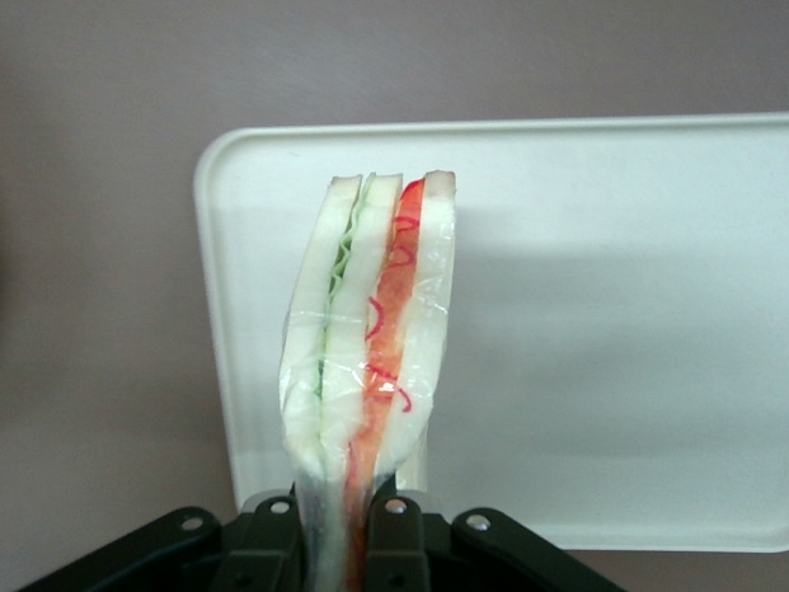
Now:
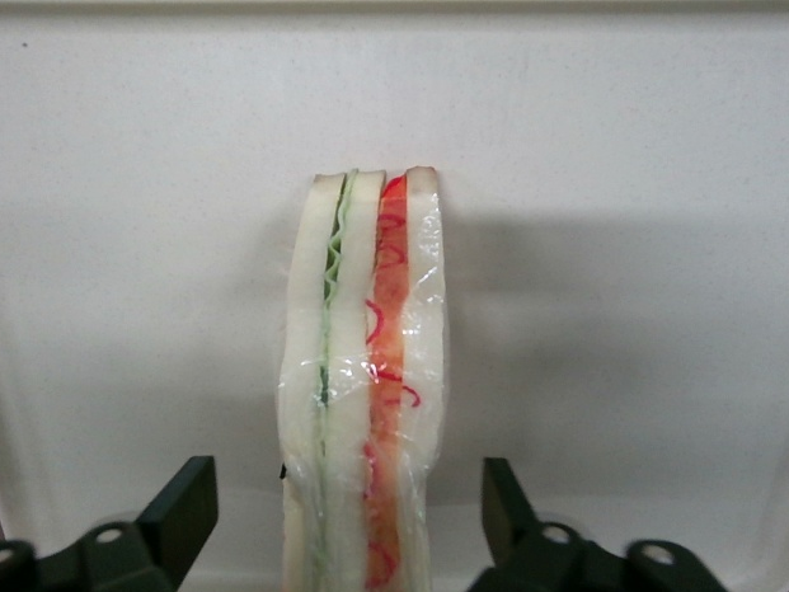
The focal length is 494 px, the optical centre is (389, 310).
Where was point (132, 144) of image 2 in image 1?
hidden
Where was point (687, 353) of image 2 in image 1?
[738, 350]
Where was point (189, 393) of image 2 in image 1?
hidden
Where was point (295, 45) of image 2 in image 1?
[472, 149]
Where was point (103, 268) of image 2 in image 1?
hidden
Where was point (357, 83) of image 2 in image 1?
[512, 172]
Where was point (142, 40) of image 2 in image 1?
[372, 148]
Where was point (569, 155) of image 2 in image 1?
[653, 215]
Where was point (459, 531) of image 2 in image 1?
[568, 487]
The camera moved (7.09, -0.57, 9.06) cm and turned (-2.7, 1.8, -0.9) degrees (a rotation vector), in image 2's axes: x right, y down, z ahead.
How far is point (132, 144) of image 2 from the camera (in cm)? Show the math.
Same point in image 1: hidden, so can't triangulate
Depth by eye ≈ 18.5 cm
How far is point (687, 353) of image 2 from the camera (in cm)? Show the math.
Same point in image 1: (738, 350)
Lens distortion: small
Corrected for the turn = (738, 350) rotated by (2.7, -1.8, 0.9) degrees = (714, 331)
Shift in x = 714 - 687 = 27 px
Pixels from centre = 714 - 389 = 325 px
Depth = (focal length × move right - pixels from centre × move ahead) / shift = (494 × 7.09 - 325 × 9.06) / 27 = (3502.46 - 2944.5) / 27 = 557.96 / 27 = 20.7 cm
